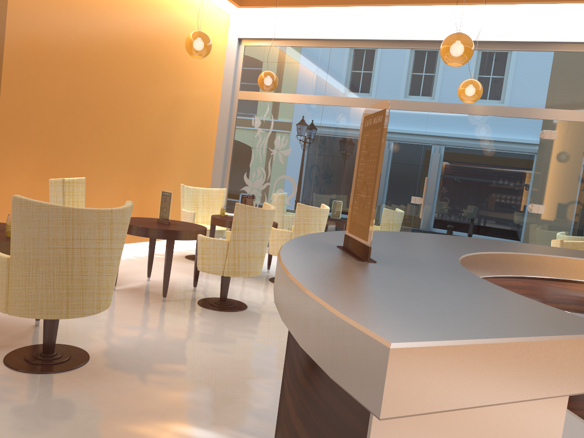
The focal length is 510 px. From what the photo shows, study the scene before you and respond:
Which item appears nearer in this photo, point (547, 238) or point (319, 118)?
point (547, 238)

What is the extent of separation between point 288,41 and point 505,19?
10.6 ft

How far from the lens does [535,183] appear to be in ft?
22.5

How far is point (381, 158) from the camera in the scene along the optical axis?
1264 mm

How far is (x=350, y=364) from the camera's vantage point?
0.70 metres

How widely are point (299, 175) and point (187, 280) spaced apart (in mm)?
3153

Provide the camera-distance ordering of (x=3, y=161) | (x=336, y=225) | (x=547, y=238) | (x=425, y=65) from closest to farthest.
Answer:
(x=3, y=161) → (x=547, y=238) → (x=425, y=65) → (x=336, y=225)

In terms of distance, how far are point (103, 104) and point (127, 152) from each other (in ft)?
2.43

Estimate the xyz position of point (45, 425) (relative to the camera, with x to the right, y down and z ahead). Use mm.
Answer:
(-1147, 964, 2357)

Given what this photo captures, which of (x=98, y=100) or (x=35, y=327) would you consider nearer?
(x=35, y=327)

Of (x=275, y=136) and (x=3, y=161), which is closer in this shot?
(x=3, y=161)

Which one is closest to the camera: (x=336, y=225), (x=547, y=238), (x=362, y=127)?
(x=362, y=127)

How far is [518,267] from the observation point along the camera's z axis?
2102 millimetres

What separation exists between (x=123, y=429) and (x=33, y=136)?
4.05 meters

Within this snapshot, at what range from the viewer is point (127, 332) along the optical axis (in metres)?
3.76

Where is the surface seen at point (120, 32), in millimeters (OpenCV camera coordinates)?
(-2144, -2329, 6326)

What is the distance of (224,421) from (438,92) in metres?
6.04

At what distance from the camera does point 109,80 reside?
6.28m

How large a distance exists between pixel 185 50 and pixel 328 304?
7.45 metres

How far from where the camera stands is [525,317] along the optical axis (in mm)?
865

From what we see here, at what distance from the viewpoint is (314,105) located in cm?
806

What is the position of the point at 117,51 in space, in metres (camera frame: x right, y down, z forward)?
(-2.18, -2.10, 6.33)

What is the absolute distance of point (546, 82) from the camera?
6.77 m
